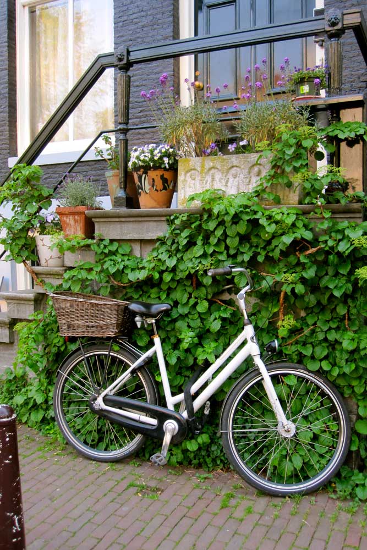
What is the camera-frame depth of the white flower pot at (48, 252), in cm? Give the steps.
Edges: (49, 235), (49, 267)
Actual span parallel to the image plane ~ 26.2 cm
Span in pixels = 267 - 235 = 32 px
Focal length ~ 490 px
Distance = focal length * actual span / span in pixels = 490 * 26.2 / 32 = 401.2 cm
